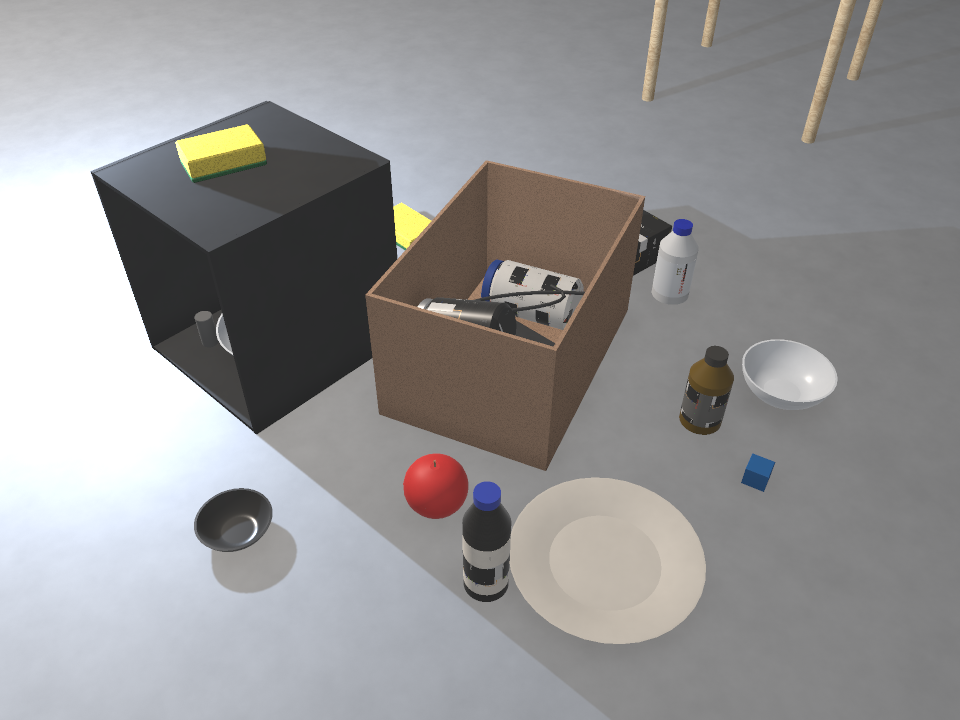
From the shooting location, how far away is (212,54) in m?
2.174

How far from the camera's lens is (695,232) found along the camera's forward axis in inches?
61.91

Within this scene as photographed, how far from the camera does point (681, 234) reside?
52.66 inches

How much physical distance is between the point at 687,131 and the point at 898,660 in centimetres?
125.4

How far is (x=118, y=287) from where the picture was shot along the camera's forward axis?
144.4 cm

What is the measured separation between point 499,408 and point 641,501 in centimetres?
22.0

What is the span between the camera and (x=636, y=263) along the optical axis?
4.775 ft

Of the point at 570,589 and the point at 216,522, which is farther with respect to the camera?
the point at 216,522

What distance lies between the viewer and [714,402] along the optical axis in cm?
115.0

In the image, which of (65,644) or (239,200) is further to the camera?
(239,200)

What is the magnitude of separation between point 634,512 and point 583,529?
0.071 meters

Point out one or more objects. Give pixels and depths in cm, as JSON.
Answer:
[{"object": "jar", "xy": [532, 281], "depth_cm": 131.9}]

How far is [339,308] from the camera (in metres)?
1.199

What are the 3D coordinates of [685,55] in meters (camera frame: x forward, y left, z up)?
(2.176, -0.533, 0.789)

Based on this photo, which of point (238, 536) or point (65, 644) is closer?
point (65, 644)

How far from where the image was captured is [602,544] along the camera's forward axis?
1051mm

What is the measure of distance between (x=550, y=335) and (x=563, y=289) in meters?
0.085

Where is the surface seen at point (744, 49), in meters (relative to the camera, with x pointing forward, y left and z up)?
(2.205, -0.695, 0.816)
